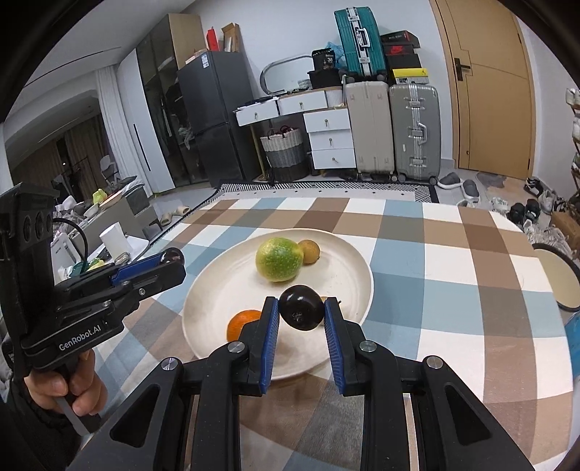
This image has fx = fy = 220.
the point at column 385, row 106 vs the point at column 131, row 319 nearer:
point at column 131, row 319
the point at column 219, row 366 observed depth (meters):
0.07
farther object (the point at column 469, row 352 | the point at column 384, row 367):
point at column 469, row 352
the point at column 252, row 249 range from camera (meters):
0.29
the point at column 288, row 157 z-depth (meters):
1.73
